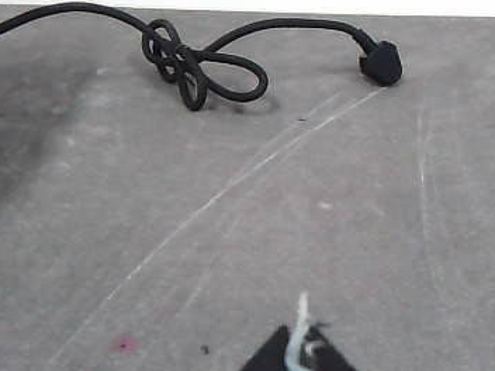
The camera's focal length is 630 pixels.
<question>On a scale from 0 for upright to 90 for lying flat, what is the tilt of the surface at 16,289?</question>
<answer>90°.</answer>
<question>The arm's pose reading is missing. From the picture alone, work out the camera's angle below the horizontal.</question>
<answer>32°.</answer>
